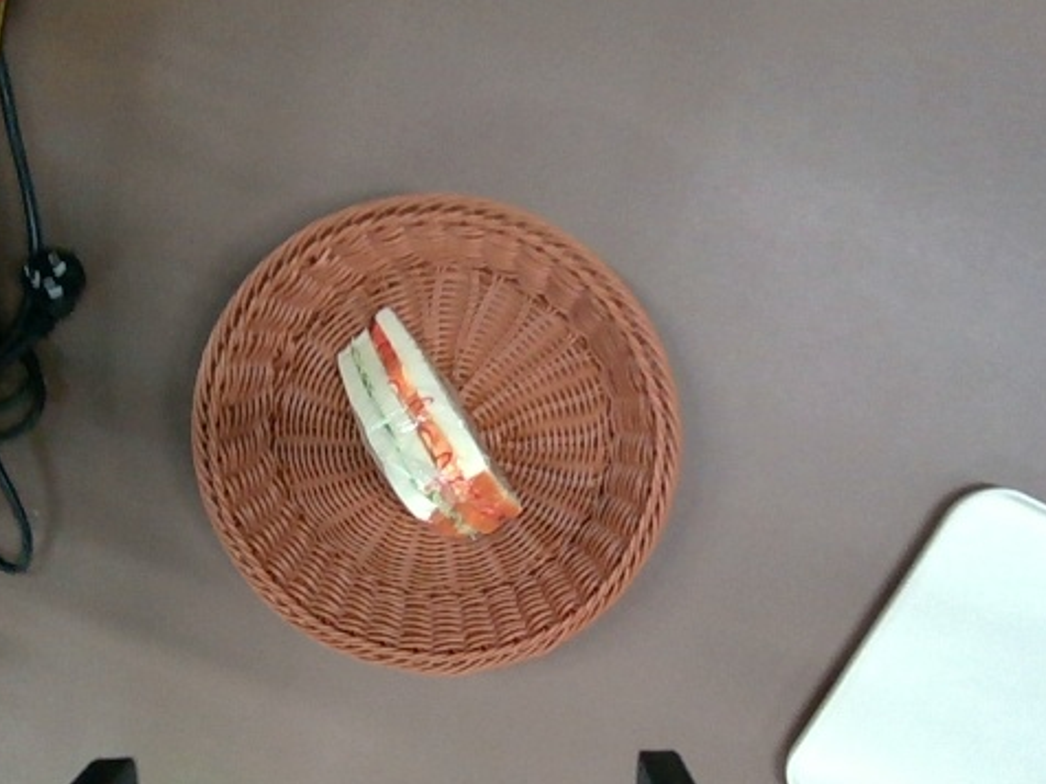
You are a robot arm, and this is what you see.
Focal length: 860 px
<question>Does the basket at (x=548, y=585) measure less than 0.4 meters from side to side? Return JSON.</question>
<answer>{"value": true}</answer>
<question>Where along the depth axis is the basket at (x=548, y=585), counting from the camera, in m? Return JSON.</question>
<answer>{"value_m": 0.562}</answer>
